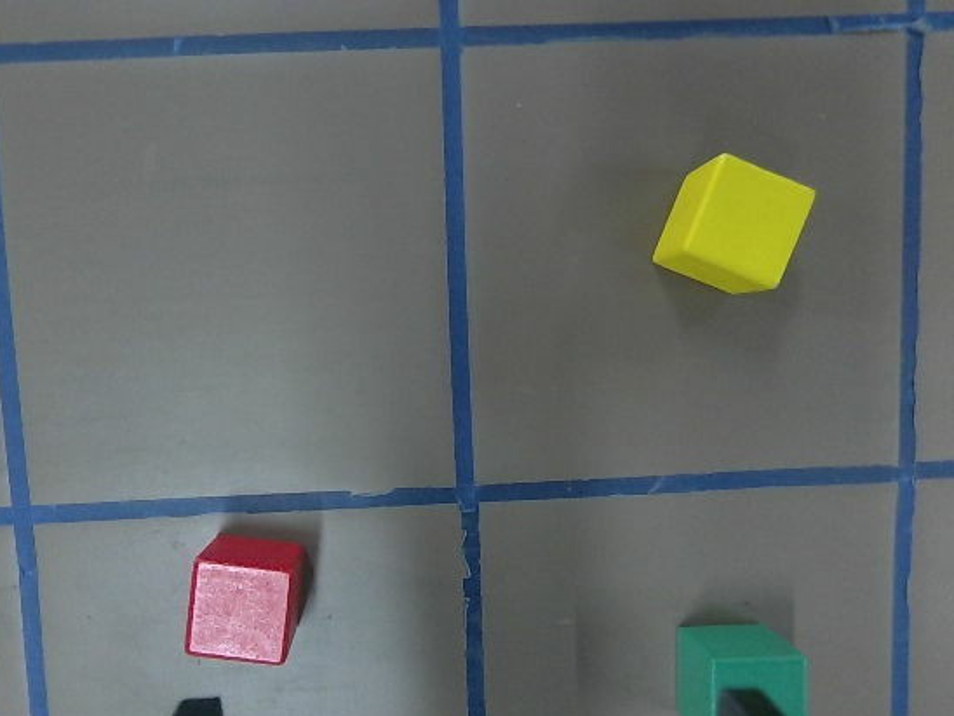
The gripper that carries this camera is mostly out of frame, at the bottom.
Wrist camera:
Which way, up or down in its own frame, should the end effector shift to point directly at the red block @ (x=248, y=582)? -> down
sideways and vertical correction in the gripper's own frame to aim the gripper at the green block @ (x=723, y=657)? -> 14.5cm right and 8.6cm down
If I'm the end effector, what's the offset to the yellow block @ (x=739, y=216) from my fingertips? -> 14.3cm right, 12.7cm up and 23.4cm forward
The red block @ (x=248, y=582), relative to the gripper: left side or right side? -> left
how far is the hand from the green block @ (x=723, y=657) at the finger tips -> 28.6cm
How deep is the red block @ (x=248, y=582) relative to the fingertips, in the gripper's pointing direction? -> 22.1cm
